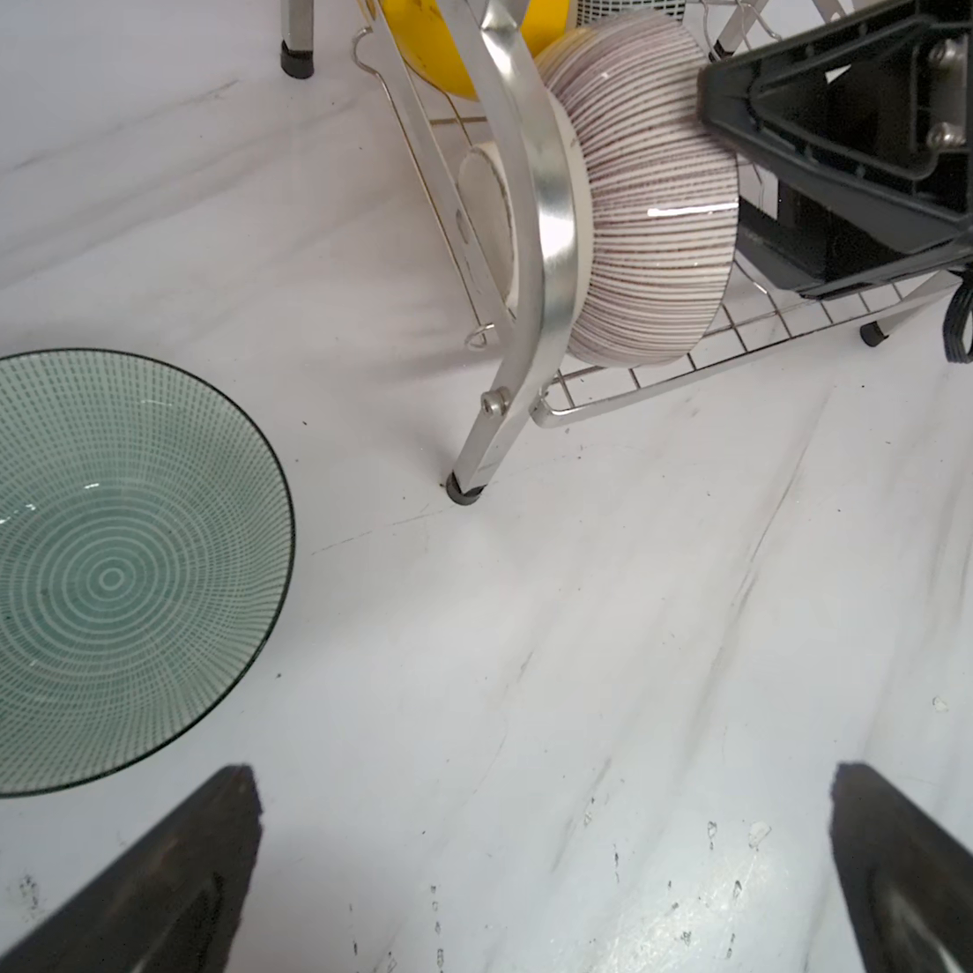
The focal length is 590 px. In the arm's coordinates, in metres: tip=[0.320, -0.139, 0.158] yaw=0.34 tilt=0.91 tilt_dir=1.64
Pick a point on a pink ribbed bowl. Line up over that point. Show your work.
Pink ribbed bowl: at (644, 198)
Spot straight below the gripper: (409, 762)
Offset right in the image ≈ 0.037 m
Offset up in the image ≈ 0.144 m
Image right, in the arm's axes = (cos(yaw), sin(yaw)) = (cos(0.34), sin(0.34)) = (0.943, 0.333)
Image up, in the arm's axes = (-sin(yaw), cos(yaw)) = (-0.333, 0.943)
Move = offset right * image right + offset up * image up = 0.037 * (0.943, 0.333) + 0.144 * (-0.333, 0.943) = (-0.013, 0.148) m
Target = tip + move = (0.320, -0.139) + (-0.013, 0.148) = (0.307, 0.009) m
Distance to move = sqrt((-0.013)^2 + 0.148^2) = 0.149 m
Lined up before moving (within 0.02 m)? 0.149 >= 0.02, so no
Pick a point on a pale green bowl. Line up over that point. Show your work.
Pale green bowl: at (29, 573)
Spot straight below the gripper: (409, 762)
Offset right in the image ≈ -0.127 m
Offset up in the image ≈ 0.055 m
Image right, in the arm's axes = (cos(yaw), sin(yaw)) = (cos(0.34), sin(0.34)) = (0.943, 0.333)
Image up, in the arm's axes = (-sin(yaw), cos(yaw)) = (-0.333, 0.943)
Move = offset right * image right + offset up * image up = -0.127 * (0.943, 0.333) + 0.055 * (-0.333, 0.943) = (-0.138, 0.010) m
Target = tip + move = (0.320, -0.139) + (-0.138, 0.010) = (0.182, -0.129) m
Distance to move = sqrt((-0.138)^2 + 0.010^2) = 0.138 m
Lined up before moving (within 0.02 m)? 0.138 >= 0.02, so no
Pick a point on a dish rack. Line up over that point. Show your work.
Dish rack: at (547, 207)
Spot straight below the gripper: (409, 762)
Offset right in the image ≈ 0.003 m
Offset up in the image ≈ 0.121 m
Image right, in the arm's axes = (cos(yaw), sin(yaw)) = (cos(0.34), sin(0.34)) = (0.943, 0.333)
Image up, in the arm's axes = (-sin(yaw), cos(yaw)) = (-0.333, 0.943)
Move = offset right * image right + offset up * image up = 0.003 * (0.943, 0.333) + 0.121 * (-0.333, 0.943) = (-0.037, 0.115) m
Target = tip + move = (0.320, -0.139) + (-0.037, 0.115) = (0.283, -0.024) m
Distance to move = sqrt((-0.037)^2 + 0.115^2) = 0.121 m
Lined up before moving (within 0.02 m)? 0.121 >= 0.02, so no
